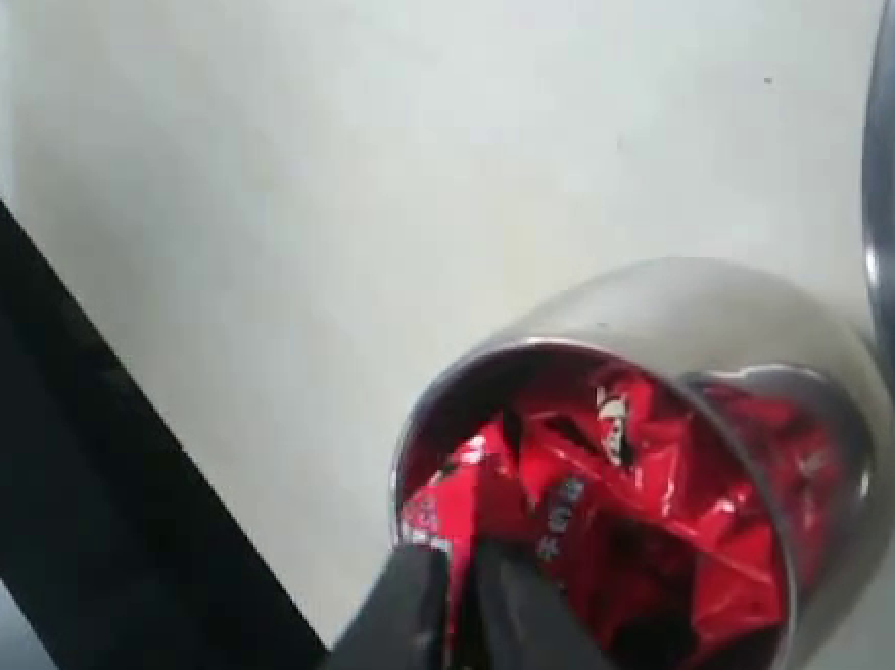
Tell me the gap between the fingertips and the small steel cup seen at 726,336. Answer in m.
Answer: 0.07
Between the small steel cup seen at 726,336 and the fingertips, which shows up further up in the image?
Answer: the small steel cup seen at 726,336
